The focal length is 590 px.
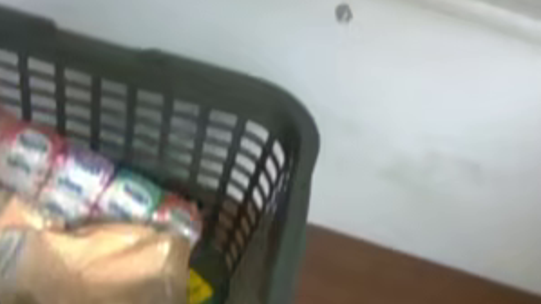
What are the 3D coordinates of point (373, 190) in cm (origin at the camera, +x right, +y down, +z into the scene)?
(13.0, 4.8, 73.6)

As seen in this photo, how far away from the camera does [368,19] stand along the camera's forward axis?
0.561m

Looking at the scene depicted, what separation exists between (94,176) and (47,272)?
4.06 inches

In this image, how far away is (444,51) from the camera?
0.567 meters

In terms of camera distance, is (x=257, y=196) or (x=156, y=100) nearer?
(x=156, y=100)

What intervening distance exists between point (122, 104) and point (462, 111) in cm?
35.2

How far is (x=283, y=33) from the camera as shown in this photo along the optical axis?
0.600 meters

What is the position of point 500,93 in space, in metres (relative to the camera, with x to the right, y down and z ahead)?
(0.236, -0.060, 0.585)

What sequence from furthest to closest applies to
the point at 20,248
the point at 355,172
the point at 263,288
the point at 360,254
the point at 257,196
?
1. the point at 360,254
2. the point at 355,172
3. the point at 257,196
4. the point at 20,248
5. the point at 263,288

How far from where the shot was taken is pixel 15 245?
0.524 meters

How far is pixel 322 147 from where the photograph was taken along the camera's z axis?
70.2 centimetres

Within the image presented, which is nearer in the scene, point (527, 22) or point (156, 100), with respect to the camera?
point (527, 22)

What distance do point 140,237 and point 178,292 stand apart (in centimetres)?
6.0

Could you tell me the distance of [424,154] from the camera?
0.672 meters

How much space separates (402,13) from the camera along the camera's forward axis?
21.61 inches

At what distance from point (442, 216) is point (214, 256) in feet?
0.942

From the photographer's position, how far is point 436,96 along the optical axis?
608 mm

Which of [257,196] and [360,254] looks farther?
[360,254]

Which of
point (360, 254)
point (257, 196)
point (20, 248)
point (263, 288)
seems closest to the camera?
point (263, 288)

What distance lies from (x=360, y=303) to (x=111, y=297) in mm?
337

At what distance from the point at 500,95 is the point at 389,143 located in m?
0.139

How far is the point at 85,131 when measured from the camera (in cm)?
62.5

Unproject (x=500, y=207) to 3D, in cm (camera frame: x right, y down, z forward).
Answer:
(27.9, 6.6, 70.2)
